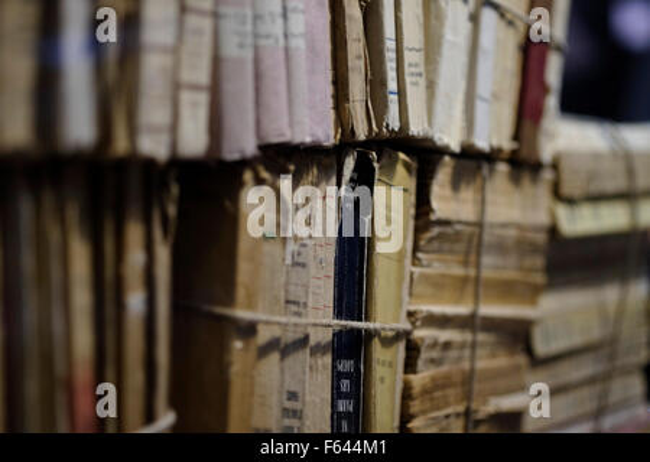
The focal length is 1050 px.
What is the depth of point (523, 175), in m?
0.767
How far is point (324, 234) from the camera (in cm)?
61.8
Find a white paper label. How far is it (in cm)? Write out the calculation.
Location: (234, 32)
Edges: (231, 7), (237, 57)
Size in pixels = √((237 - 231)² + (57 - 7)²) = 50 px
Real size ≈ 2.6 cm
Depth = focal length · real size / size in pixels = 1050 · 2.6 / 50 = 54.6 cm
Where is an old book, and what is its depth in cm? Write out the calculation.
Location: (389, 288)
Edges: (380, 432), (395, 152)
Size in pixels = √((395 - 380)² + (432 - 152)²) = 280 px
Real size ≈ 17.4 cm
Depth = focal length · real size / size in pixels = 1050 · 17.4 / 280 = 65.2 cm
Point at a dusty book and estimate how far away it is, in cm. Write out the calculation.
Location: (350, 288)
Edges: (344, 432), (358, 152)
Size in pixels = √((358 - 344)² + (432 - 152)²) = 280 px
Real size ≈ 16.9 cm
Depth = focal length · real size / size in pixels = 1050 · 16.9 / 280 = 63.4 cm
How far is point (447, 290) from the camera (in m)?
0.704
